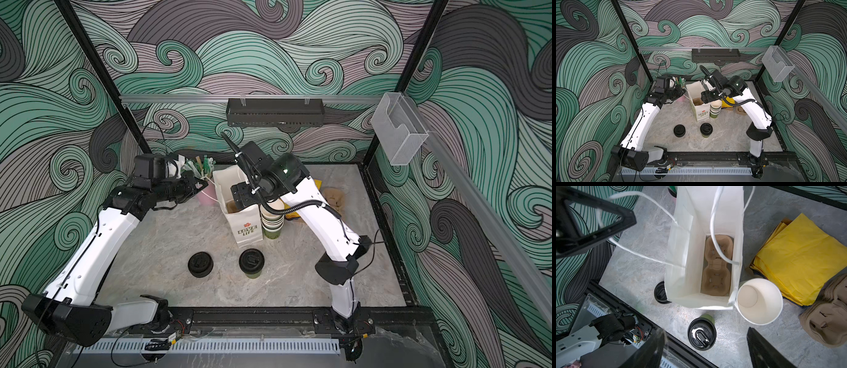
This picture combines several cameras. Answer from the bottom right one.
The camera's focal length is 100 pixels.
Only counting the approach direction, the sheet seen at x=796, y=257 is forward of the fingertip plane by 10.8 inches.
For the fingers to line up with the sheet seen at x=796, y=257, the hand should shift 12.1 inches right.
Measured at the fingertips, my distance to the carrier seen at x=716, y=264 is 11.9 inches.
